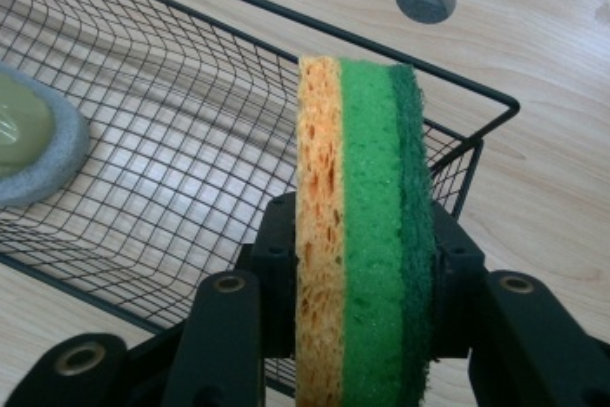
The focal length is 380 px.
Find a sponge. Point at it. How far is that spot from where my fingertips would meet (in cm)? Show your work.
Where the fingertips would meet: pixel (348, 227), depth ≈ 11.2 cm
Sponge: pixel (14, 166), depth ≈ 21.5 cm
Ahead = object depth − fingertip depth = 21.5 − 11.2 = 10.3 cm
Right of the fingertips ≈ -18.4 cm
Down from the fingertips ≈ -2.7 cm
Distance = √(ahead² + right² + down²) = √(10.3² + (-18.4)² + (-2.7)²) = 21.3 cm
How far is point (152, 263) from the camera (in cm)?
23.9
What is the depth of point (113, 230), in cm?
24.2
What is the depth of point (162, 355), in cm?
6.7
